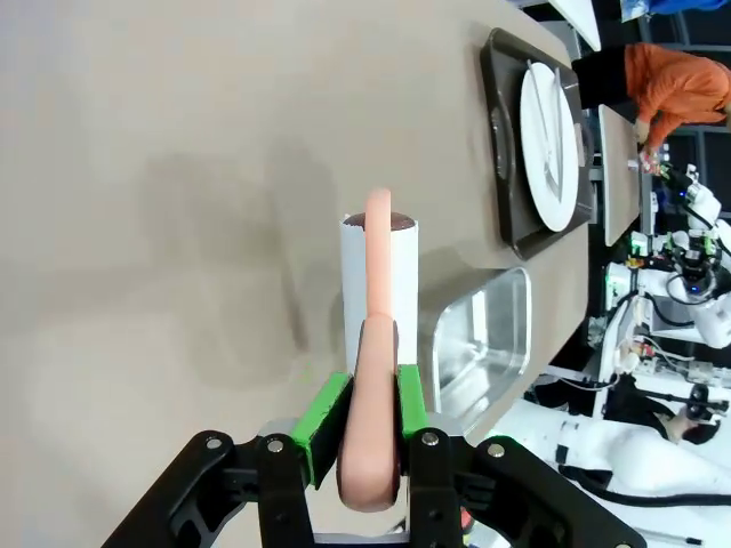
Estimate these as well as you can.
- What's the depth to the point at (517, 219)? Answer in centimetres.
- About 50.8 cm
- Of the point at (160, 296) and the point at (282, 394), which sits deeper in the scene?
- The point at (282, 394)
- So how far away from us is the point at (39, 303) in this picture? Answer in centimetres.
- About 15.7 cm
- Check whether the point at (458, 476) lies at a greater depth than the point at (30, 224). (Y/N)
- N
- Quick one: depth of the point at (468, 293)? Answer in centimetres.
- About 33.6 cm
